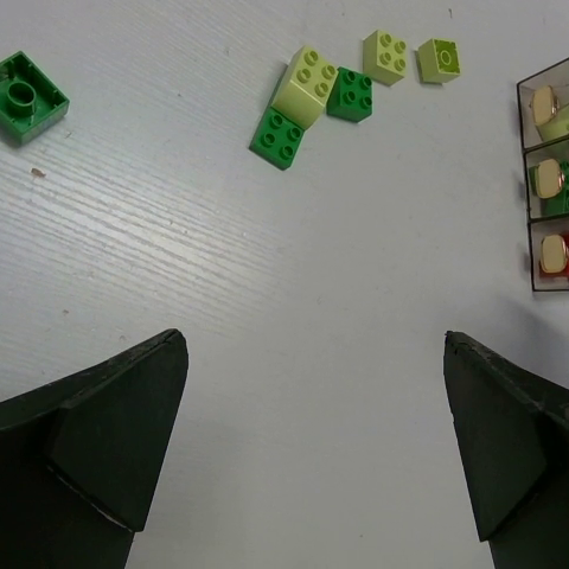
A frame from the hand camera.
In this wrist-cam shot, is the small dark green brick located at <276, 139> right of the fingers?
no

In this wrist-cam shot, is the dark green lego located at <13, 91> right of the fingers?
no

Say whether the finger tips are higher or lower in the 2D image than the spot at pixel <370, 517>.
higher

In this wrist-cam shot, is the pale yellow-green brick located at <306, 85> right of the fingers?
no

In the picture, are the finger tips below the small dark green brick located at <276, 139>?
yes

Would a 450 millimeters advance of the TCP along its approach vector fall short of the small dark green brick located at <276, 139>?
no

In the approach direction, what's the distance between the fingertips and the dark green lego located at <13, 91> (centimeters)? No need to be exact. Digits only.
15

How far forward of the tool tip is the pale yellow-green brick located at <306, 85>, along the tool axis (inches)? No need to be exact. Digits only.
9

